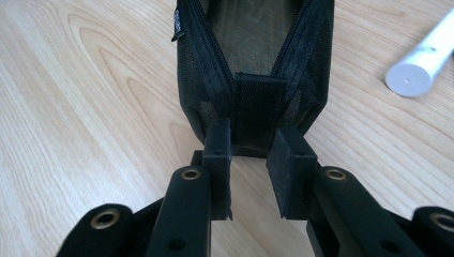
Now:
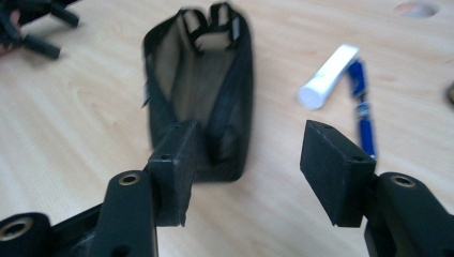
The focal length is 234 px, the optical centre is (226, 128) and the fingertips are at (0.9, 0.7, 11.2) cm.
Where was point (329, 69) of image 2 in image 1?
[442, 42]
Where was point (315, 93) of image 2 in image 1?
[424, 74]
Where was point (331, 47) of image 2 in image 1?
[431, 8]
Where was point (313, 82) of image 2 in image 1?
[419, 58]
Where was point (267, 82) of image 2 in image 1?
[339, 48]
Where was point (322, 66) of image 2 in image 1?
[428, 36]
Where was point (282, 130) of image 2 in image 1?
[360, 119]
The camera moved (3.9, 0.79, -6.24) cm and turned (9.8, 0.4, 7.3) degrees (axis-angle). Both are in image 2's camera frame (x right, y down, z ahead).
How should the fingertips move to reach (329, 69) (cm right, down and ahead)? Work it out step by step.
In image 1: (442, 42)
Lens distortion: small
With the camera's turn undone = (442, 42) rotated by (-9.8, -0.4, -7.3) degrees = (418, 61)
Disparity in x = 418 - 329 = 89 px
Pixels from centre = 418 - 226 = 192 px
Depth = (focal length × move right - pixels from centre × move ahead) / disparity = (234 × 3.9 - 192 × (-6.24)) / 89 = (912.6 - (-1198.08)) / 89 = 2110.68 / 89 = 23.7 cm
Right of the camera ≈ 10.6 cm
Down from the camera ≈ -6.0 cm
Offset = (right, down, depth) - fingertips = (10.6, -6.0, 23.7) - (0.9, 0.7, 11.2) = (9.7, -6.7, 12.5) cm
Would closing now pinch that exact spot? no
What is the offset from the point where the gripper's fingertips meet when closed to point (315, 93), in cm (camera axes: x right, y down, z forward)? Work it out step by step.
In image 1: (424, 74)
Lens distortion: small
With the camera's turn undone = (424, 74) rotated by (-9.8, -0.4, -7.3) degrees = (409, 92)
Disparity in x = 409 - 315 = 94 px
Pixels from centre = 409 - 226 = 183 px
Depth = (focal length × move right - pixels from centre × move ahead) / disparity = (234 × 3.9 - 183 × (-6.24)) / 94 = (912.6 - (-1141.92)) / 94 = 2054.52 / 94 = 21.9 cm
Right of the camera = (x - centre x) × depth / focal length = (315 - 226) × 21.9 / 234 = 8.3 cm
Down from the camera = (y - centre y) × depth / focal length = (93 - 128) × 21.9 / 234 = -3.3 cm
Offset = (right, down, depth) - fingertips = (8.3, -3.3, 21.9) - (0.9, 0.7, 11.2) = (7.4, -4.0, 10.7) cm
Would closing now pinch that exact spot? no
